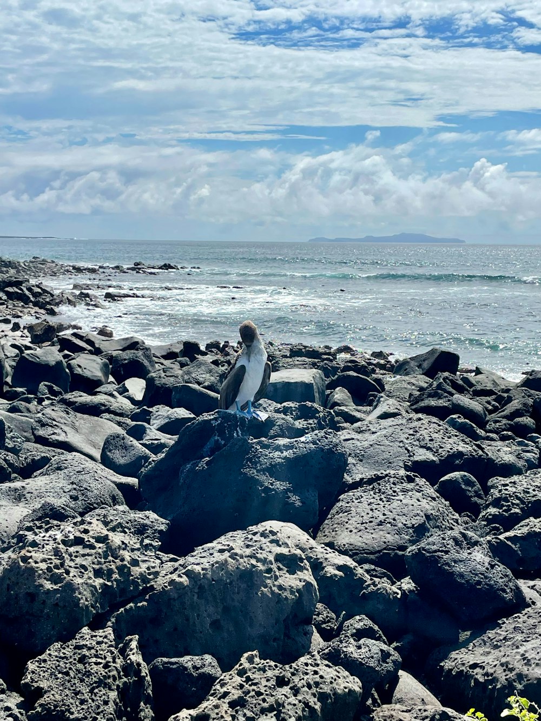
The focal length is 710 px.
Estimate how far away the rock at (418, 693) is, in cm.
421.5
